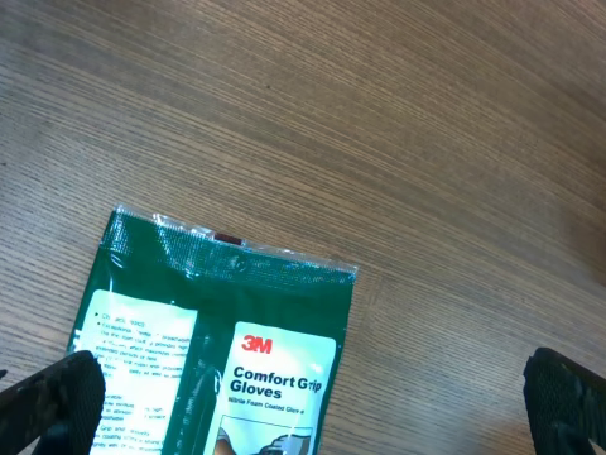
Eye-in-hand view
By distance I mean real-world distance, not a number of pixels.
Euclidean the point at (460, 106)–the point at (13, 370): 30.4cm
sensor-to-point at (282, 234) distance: 24.0cm
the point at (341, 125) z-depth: 25.7cm
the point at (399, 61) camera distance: 27.4cm
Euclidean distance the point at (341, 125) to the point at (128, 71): 12.5cm
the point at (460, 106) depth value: 28.4cm
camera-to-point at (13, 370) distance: 19.6cm
